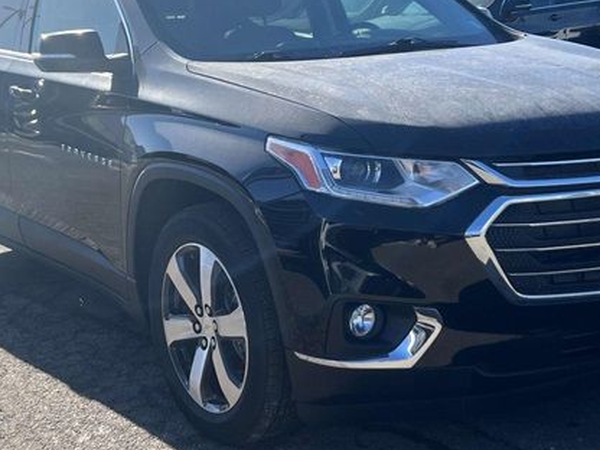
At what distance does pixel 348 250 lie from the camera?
123 inches

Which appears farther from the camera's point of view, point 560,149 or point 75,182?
point 75,182

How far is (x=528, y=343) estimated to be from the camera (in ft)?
10.5

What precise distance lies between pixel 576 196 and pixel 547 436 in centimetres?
100

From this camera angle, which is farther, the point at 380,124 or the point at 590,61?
the point at 590,61

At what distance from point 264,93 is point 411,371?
3.45ft

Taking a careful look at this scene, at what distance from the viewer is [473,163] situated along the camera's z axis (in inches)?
123

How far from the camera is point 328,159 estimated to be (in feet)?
10.5

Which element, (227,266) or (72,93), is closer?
(227,266)

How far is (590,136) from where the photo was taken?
10.7 feet

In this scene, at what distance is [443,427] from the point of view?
12.7 ft

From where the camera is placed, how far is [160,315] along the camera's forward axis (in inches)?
156

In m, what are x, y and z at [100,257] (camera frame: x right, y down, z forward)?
(-0.83, 0.13, 4.37)

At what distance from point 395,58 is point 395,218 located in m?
1.14

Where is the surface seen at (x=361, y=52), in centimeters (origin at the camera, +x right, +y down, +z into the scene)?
(25, -70, 421)

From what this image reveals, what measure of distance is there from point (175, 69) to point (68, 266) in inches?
49.4

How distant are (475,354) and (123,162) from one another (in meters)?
1.60

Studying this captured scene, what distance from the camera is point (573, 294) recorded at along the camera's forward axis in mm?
3211

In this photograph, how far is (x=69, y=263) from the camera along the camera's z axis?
15.3 ft

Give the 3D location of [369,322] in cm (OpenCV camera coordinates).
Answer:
(21, 30, 321)

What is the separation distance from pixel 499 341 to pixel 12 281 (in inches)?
152
